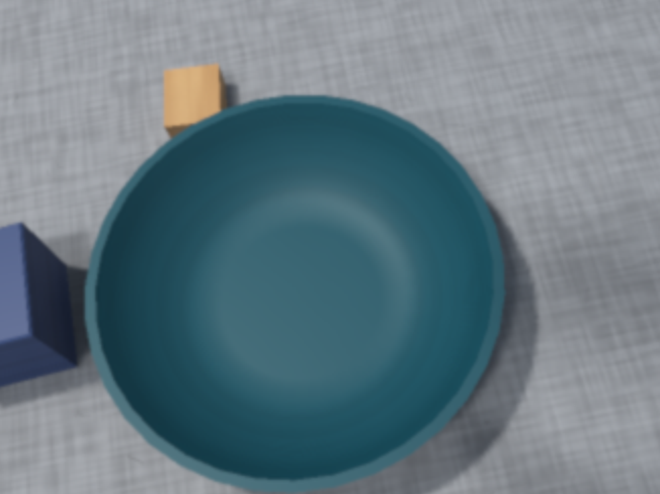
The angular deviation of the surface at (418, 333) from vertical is 60°.
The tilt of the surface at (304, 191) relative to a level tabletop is 27°.
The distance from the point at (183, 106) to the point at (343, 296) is 8.5 centimetres.
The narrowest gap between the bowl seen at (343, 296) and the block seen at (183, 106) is 1.4 centimetres.
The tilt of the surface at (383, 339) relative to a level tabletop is 2°.
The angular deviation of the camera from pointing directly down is 23°.
